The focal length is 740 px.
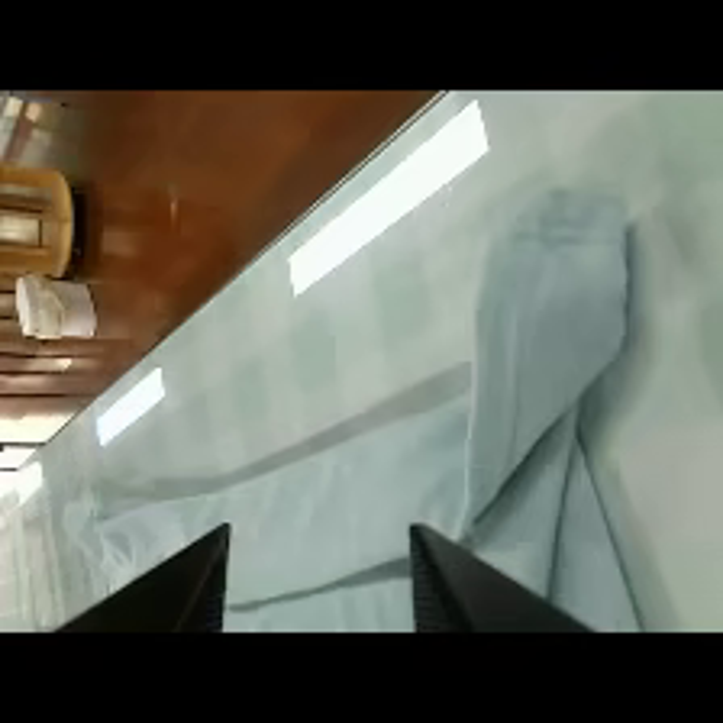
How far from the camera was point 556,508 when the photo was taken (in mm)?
301

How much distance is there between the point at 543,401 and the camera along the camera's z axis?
302 millimetres

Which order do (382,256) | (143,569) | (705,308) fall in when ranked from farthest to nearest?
(143,569) → (382,256) → (705,308)

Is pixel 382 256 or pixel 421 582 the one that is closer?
pixel 421 582

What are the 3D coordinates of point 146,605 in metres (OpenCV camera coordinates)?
(-0.032, 0.039, 0.140)

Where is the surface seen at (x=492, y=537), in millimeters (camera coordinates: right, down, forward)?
(79, 60, 328)

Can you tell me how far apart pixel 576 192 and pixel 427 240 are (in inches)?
3.18

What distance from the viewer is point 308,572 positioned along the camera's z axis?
44.8cm

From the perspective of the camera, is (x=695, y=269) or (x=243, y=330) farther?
(x=243, y=330)

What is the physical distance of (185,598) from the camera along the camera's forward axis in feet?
0.480

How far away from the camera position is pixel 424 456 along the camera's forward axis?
36.0cm

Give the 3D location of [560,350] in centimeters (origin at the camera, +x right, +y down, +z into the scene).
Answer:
(9.8, -2.0, 29.4)

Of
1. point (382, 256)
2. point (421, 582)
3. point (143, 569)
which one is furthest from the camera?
point (143, 569)

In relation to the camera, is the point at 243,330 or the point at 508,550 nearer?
the point at 508,550

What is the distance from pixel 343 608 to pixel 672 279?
0.255m

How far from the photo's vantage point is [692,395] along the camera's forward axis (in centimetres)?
25.3

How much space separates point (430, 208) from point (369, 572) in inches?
7.59

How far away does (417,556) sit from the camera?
183 millimetres

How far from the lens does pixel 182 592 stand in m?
0.147

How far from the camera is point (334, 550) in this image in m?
0.427

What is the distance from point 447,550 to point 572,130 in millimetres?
194

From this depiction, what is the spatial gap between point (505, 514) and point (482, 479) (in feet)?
0.059
